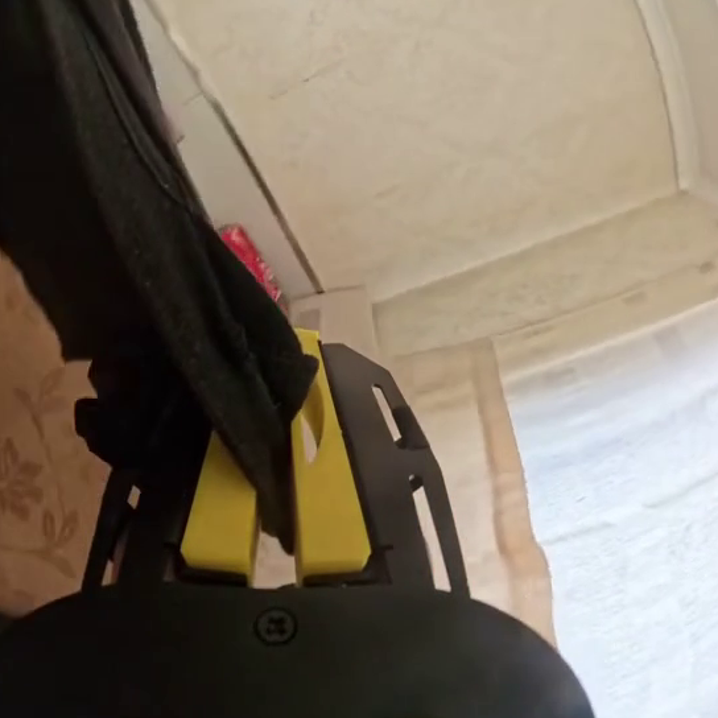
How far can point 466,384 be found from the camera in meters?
1.184

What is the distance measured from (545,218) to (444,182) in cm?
50.6

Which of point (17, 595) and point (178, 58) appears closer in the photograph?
point (17, 595)

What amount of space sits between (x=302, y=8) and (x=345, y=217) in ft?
2.669

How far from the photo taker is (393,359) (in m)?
1.329

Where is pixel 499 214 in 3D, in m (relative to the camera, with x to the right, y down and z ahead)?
(0.615, -0.588, 1.464)

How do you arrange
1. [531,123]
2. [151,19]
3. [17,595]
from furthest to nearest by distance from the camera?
[531,123], [151,19], [17,595]

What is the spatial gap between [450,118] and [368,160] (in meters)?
0.354

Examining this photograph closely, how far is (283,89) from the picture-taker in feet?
3.591

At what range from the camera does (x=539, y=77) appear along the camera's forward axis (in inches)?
42.26

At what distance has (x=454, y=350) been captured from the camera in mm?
1291

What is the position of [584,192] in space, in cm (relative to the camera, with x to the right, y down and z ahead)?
(102.5, -69.0, 140.1)

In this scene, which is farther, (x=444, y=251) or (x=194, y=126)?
(x=444, y=251)

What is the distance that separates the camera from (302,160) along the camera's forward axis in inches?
50.14

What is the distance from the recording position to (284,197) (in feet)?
4.456

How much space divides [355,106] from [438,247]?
66.7cm

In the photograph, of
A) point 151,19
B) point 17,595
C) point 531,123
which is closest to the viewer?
point 17,595

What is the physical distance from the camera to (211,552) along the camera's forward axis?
2.30 inches

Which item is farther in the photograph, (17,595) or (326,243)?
(326,243)

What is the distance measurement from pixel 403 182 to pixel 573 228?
83.1cm

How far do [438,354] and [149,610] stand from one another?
129.1 centimetres

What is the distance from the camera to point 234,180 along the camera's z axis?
1301 mm

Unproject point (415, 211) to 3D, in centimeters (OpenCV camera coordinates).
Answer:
(24.5, -58.6, 143.8)
